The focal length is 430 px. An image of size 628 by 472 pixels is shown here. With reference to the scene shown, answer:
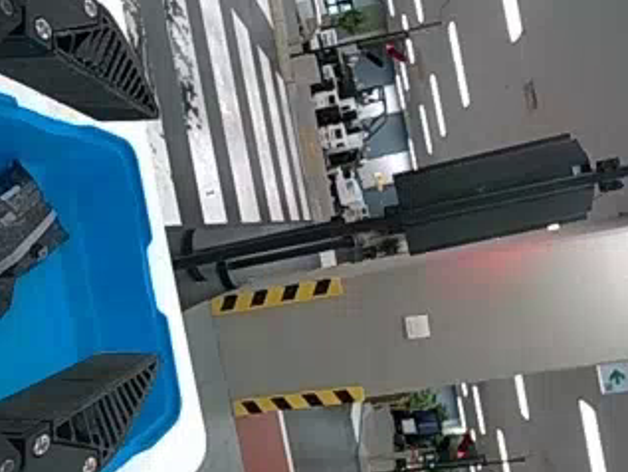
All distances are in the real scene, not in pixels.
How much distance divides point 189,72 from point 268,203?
5.428 feet

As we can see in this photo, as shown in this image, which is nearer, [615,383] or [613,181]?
[613,181]

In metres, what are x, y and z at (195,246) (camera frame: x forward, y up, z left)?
(2.524, -0.064, 0.697)

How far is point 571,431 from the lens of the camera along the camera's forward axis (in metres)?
4.55

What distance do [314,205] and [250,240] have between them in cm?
565.6

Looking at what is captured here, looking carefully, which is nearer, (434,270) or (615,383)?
(434,270)

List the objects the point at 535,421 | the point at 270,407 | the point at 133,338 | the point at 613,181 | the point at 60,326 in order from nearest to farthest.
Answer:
1. the point at 60,326
2. the point at 133,338
3. the point at 613,181
4. the point at 270,407
5. the point at 535,421

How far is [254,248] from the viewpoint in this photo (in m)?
1.74

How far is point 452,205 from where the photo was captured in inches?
63.80

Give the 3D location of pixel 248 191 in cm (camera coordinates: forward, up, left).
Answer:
(373.2, 38.7, 56.7)

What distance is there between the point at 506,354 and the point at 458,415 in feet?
22.26

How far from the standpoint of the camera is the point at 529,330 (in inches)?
90.51

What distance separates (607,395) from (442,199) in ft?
10.43

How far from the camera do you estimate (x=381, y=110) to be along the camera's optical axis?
393.76 inches

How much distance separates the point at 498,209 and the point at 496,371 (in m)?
1.12

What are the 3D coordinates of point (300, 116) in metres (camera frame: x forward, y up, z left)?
(7.641, 2.135, 0.247)

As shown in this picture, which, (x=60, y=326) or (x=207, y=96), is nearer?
(x=60, y=326)

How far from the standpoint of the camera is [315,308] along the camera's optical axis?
248.0cm

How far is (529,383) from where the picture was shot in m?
5.76

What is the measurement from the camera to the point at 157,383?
1.566 ft

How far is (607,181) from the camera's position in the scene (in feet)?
4.99

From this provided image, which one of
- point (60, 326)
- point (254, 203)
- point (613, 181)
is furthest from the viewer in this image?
point (254, 203)

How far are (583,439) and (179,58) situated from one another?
16.394 feet
